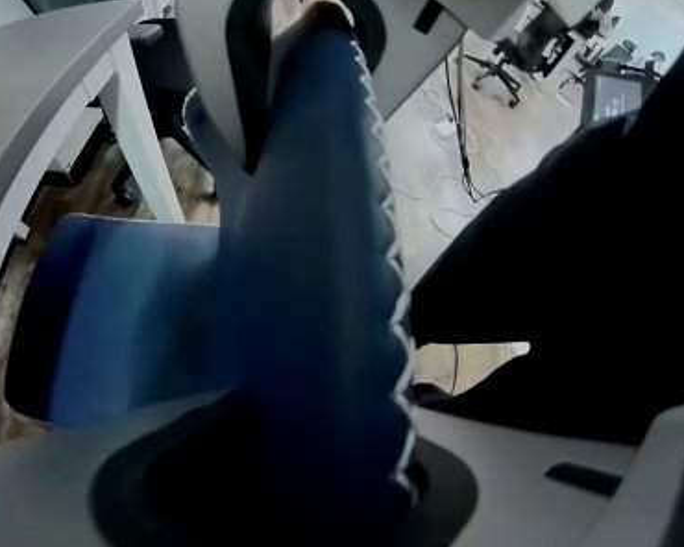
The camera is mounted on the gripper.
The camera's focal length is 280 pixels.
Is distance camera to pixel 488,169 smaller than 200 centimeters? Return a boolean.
true
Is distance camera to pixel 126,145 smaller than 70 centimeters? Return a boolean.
true
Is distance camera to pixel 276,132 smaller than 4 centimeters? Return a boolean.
false
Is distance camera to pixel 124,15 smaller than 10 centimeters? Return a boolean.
false
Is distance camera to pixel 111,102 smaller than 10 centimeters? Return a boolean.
false
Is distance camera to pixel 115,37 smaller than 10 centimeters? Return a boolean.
false
